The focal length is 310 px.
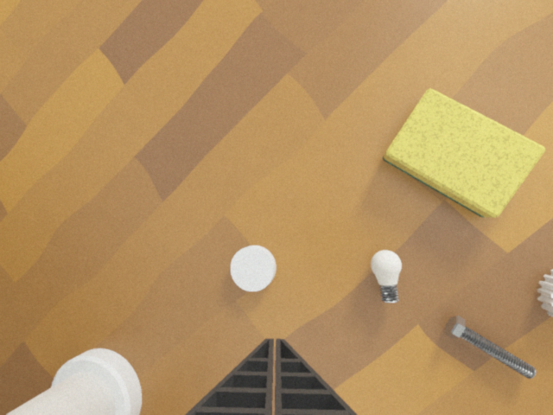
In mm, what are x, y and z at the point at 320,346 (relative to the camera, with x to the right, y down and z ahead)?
(39, 121, 272)

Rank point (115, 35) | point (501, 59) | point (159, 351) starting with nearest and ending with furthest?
point (501, 59), point (159, 351), point (115, 35)

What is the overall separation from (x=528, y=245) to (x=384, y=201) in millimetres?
113

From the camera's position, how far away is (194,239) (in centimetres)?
30.0

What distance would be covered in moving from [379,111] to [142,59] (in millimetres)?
241

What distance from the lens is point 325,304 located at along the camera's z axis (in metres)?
0.273

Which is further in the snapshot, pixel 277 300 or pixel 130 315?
pixel 130 315

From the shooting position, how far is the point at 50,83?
340 millimetres

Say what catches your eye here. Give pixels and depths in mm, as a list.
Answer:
- sponge (462, 154): 232 mm
- bolt (487, 347): 236 mm
- bulb (387, 274): 243 mm
- cap (253, 268): 275 mm

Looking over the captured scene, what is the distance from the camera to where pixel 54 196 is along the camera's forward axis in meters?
0.334

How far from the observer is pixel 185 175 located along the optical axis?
0.996ft

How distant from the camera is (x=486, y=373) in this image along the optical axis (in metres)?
0.246

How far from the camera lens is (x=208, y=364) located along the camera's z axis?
0.293 meters

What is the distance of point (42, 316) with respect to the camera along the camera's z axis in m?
0.332

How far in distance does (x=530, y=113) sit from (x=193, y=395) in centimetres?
37.9

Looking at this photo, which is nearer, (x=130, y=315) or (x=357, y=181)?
(x=357, y=181)

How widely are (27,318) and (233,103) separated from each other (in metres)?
0.318

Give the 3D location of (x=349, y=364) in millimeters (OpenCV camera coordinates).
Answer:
(62, 134, 267)
